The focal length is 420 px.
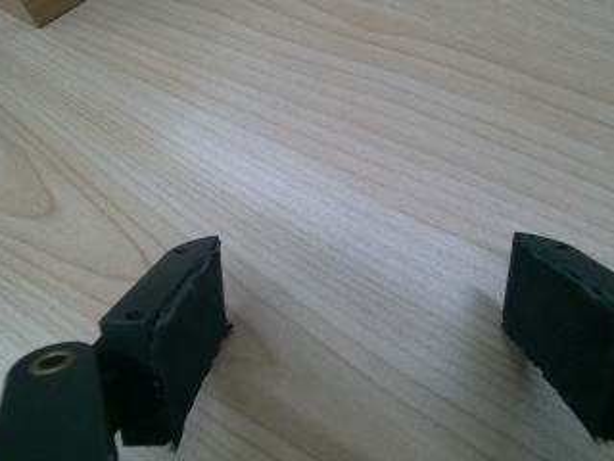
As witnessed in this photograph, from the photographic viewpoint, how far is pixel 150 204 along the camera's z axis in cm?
12.4

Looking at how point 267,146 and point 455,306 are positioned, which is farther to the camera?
point 267,146

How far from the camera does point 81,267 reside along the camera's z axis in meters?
0.115

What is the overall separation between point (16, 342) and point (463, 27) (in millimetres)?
179

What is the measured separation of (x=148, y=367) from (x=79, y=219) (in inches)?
3.01

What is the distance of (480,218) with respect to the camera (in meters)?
0.116

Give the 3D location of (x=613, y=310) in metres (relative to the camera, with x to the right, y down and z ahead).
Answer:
(0.046, 0.012, 0.060)

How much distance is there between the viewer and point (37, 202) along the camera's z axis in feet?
0.414

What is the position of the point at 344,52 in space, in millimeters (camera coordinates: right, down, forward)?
(14, -66, 154)

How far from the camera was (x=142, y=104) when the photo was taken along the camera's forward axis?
145mm

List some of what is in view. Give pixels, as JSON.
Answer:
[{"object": "box", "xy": [43, 8]}]

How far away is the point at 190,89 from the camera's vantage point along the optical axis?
0.485 feet

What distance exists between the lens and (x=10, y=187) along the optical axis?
129 mm

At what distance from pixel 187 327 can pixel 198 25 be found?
0.449ft

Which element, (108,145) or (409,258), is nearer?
(409,258)

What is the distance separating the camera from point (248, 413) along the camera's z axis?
9.4 cm

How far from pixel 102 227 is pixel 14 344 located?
0.117 ft

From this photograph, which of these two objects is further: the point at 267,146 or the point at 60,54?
the point at 60,54
